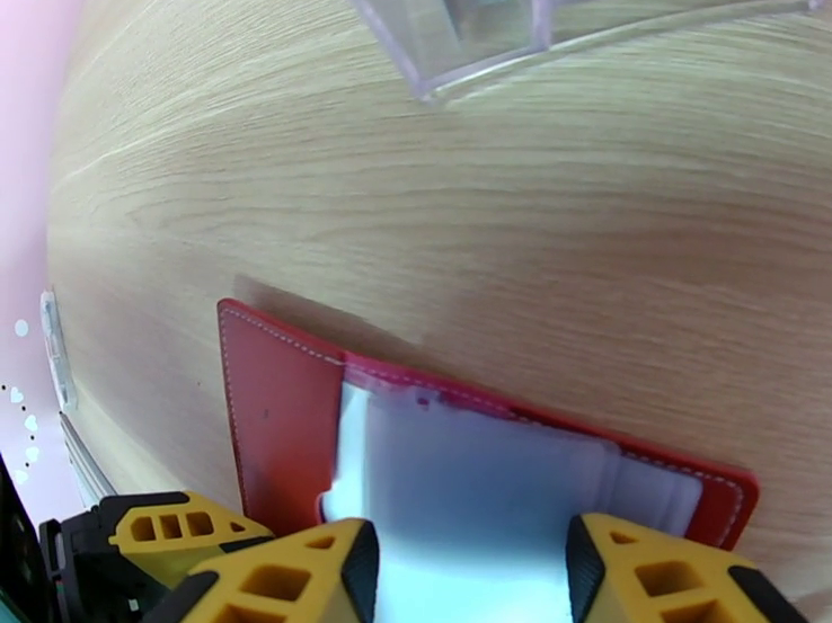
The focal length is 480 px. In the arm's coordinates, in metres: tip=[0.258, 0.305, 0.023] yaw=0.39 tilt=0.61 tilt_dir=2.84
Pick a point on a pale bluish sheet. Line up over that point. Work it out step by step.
Pale bluish sheet: at (496, 480)
Spot straight below the gripper: (501, 514)
Gap right in the image ~ -0.002 m
Gap up in the image ~ 0.009 m
Image right, in the arm's axes = (cos(yaw), sin(yaw)) = (cos(0.39), sin(0.39)) = (0.925, 0.380)
Image up, in the arm's axes = (-sin(yaw), cos(yaw)) = (-0.380, 0.925)
Move = gap right * image right + gap up * image up = -0.002 * (0.925, 0.380) + 0.009 * (-0.380, 0.925) = (-0.005, 0.008) m
Target = tip + move = (0.258, 0.305) + (-0.005, 0.008) = (0.253, 0.313) m
Length of the move = sqrt((-0.005)**2 + 0.008**2) = 0.009 m
Lined up already (within 0.02 m)? 0.009 < 0.02, so yes
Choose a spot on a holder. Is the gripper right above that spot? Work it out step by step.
Holder: at (276, 401)
Spot straight below the gripper: (501, 514)
Gap right in the image ~ -0.075 m
Gap up in the image ~ 0.016 m
Image right, in the arm's axes = (cos(yaw), sin(yaw)) = (cos(0.39), sin(0.39)) = (0.925, 0.380)
Image up, in the arm's axes = (-sin(yaw), cos(yaw)) = (-0.380, 0.925)
Move = gap right * image right + gap up * image up = -0.075 * (0.925, 0.380) + 0.016 * (-0.380, 0.925) = (-0.075, -0.014) m
Target = tip + move = (0.258, 0.305) + (-0.075, -0.014) = (0.183, 0.291) m
Length of the move = sqrt((-0.075)**2 + (-0.014)**2) = 0.076 m
Lined up (within 0.02 m)? 0.076 >= 0.02, so no
